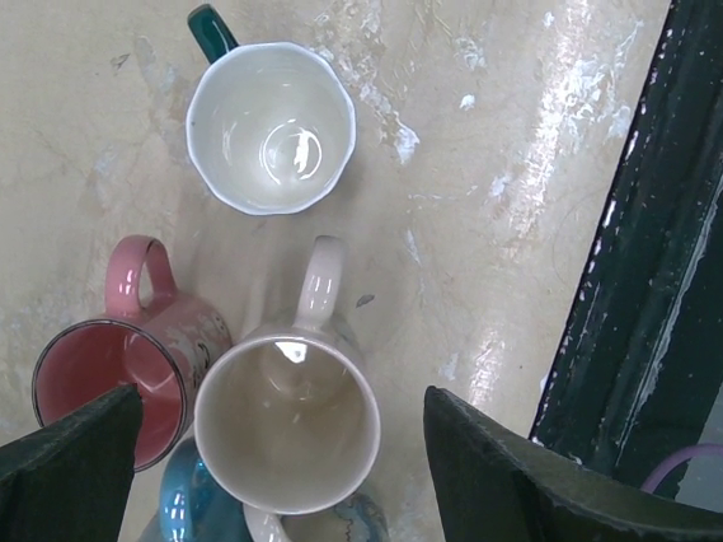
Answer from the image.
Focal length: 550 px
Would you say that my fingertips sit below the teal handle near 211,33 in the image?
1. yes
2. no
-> 1. yes
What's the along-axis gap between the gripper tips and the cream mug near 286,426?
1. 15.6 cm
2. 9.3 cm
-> 2. 9.3 cm
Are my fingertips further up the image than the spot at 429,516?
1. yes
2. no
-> 1. yes
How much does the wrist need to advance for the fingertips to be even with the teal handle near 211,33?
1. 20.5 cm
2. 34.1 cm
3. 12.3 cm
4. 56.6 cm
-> 1. 20.5 cm
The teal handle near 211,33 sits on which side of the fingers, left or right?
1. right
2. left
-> 2. left
